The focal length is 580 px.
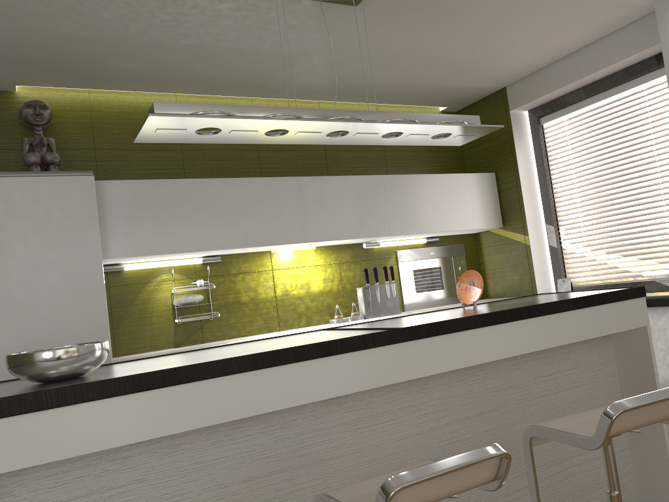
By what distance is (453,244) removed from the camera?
504cm

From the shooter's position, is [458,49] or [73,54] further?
[458,49]

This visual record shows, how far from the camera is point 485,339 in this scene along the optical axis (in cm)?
236

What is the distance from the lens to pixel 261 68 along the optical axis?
11.3 ft

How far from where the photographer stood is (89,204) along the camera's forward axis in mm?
2984

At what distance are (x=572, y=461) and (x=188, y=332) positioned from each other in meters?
2.27

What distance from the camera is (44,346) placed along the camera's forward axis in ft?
9.21

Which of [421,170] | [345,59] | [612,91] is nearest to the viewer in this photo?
[345,59]

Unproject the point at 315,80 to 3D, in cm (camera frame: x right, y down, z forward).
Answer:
(-12, -110, 375)

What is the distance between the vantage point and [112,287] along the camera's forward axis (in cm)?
343

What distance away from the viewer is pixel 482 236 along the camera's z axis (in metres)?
4.73

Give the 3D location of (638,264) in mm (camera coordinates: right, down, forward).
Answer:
(1979, 87, 3769)

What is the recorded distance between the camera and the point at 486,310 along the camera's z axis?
2.60 m

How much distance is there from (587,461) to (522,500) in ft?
1.51

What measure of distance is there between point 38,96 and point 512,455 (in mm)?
3198

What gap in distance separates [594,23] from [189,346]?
307 centimetres

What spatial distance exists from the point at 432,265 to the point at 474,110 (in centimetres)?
131

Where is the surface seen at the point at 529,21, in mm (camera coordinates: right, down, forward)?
(1100, -1292, 3268)

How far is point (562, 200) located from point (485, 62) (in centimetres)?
119

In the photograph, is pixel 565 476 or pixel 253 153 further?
pixel 253 153

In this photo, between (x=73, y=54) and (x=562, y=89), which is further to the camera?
(x=562, y=89)

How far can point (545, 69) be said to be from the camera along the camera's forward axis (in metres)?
4.06

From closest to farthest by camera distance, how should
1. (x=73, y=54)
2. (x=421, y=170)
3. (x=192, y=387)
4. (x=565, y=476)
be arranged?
(x=192, y=387), (x=565, y=476), (x=73, y=54), (x=421, y=170)
